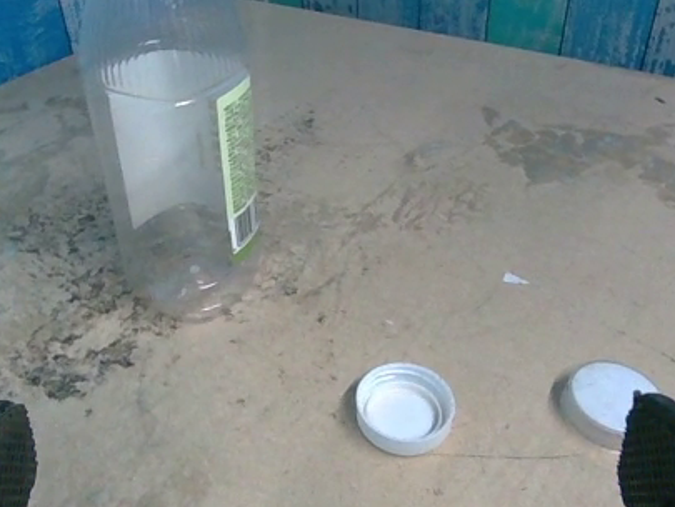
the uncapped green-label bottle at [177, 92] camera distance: 25.2 cm.
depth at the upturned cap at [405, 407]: 28.0 cm.
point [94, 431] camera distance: 27.4 cm.
